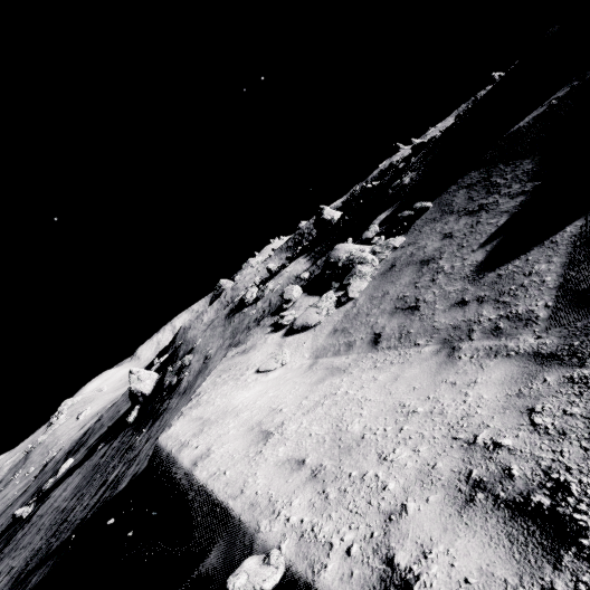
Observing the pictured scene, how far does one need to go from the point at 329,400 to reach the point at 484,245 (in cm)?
493

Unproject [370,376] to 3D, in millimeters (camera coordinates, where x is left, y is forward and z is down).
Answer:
(-1315, 6165, 1406)

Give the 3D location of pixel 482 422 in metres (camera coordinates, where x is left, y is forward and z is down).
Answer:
(-1.81, 3.40, 1.24)

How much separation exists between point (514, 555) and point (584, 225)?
5729 mm

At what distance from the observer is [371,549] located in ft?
8.72

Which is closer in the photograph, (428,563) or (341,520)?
(428,563)

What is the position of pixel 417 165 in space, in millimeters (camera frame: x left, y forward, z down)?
(-9088, 26121, -9551)

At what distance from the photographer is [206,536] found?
163 inches

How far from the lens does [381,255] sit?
483 inches

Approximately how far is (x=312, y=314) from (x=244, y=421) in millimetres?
5297

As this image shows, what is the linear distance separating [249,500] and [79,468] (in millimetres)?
46215

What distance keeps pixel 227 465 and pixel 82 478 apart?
3753 centimetres

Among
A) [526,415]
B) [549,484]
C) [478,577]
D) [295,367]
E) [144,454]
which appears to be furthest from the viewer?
[144,454]

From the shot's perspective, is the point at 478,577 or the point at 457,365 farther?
the point at 457,365

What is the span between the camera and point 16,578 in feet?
76.3

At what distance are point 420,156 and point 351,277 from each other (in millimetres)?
21221

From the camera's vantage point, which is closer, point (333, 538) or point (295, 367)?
point (333, 538)

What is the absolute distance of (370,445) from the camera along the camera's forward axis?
13.3ft

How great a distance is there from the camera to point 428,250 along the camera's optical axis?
9943 millimetres

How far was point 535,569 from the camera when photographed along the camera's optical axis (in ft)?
6.21

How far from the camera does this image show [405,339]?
6.93 meters

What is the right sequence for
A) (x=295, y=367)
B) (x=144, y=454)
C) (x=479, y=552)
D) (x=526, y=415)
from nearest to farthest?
(x=479, y=552)
(x=526, y=415)
(x=295, y=367)
(x=144, y=454)

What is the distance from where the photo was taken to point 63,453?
2808 inches
